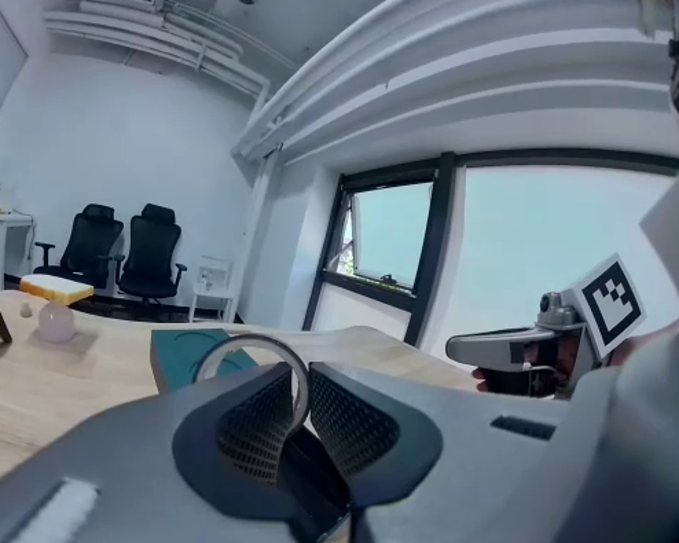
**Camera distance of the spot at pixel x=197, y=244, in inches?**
The spot at pixel x=197, y=244 sits about 78.5 inches away.

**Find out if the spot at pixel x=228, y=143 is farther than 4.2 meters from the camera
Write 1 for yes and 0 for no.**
0

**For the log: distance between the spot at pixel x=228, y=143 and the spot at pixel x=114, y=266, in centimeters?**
189.3 centimeters or so.

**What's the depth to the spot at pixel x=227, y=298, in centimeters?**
I'd say 195.6 centimeters.

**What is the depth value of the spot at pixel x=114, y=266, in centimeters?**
About 134.8 centimeters from the camera.

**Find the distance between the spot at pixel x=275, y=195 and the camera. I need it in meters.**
The depth is 2.198 meters.

